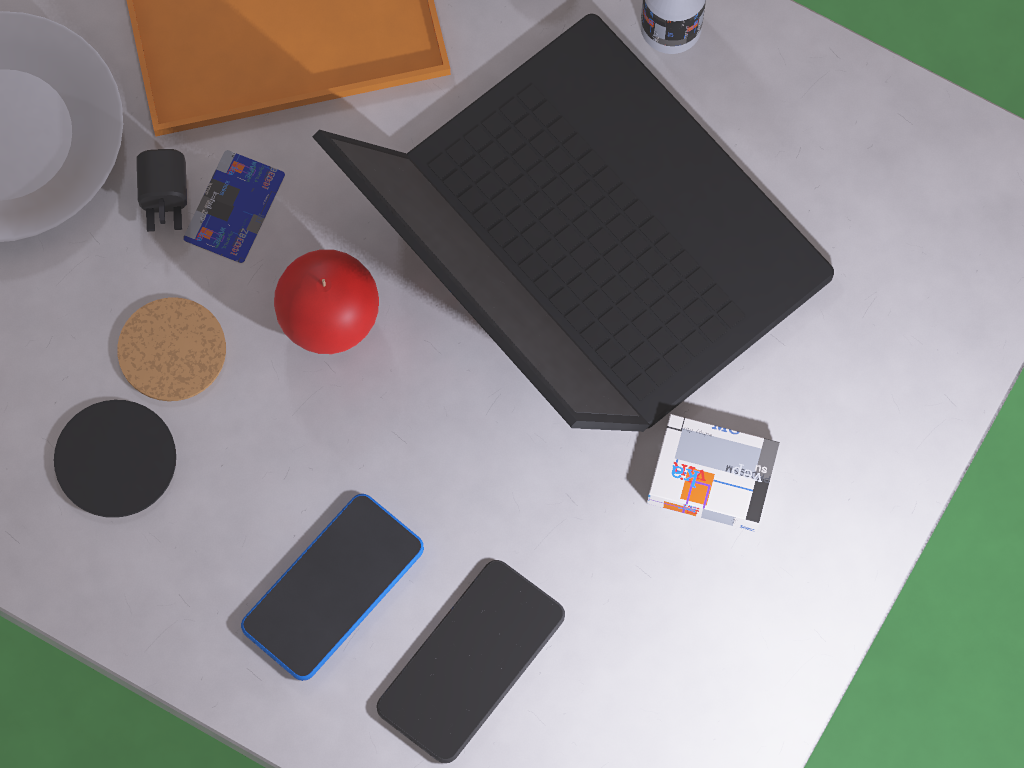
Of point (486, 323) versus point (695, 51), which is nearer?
point (486, 323)

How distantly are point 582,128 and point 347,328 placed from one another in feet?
0.886

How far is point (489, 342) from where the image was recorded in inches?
99.22

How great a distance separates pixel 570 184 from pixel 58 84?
42.9cm

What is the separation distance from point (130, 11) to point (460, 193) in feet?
1.040

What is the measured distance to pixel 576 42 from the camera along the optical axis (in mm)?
2591

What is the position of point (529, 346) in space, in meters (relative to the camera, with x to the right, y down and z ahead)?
(0.013, -0.028, 2.369)

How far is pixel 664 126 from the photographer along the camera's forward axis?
2568mm

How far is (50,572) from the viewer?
2.458 meters

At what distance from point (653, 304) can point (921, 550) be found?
0.288m

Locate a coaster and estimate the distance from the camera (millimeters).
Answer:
[171, 349], 2513 millimeters

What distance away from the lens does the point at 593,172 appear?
8.377ft

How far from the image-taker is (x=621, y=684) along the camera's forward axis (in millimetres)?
2431

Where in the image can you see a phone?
(470,661)

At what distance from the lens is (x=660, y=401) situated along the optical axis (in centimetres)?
249.2

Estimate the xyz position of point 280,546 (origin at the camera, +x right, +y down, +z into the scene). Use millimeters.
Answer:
(-181, 127, 2466)

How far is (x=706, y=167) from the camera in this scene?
2.556 m

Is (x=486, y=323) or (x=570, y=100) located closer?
(x=486, y=323)
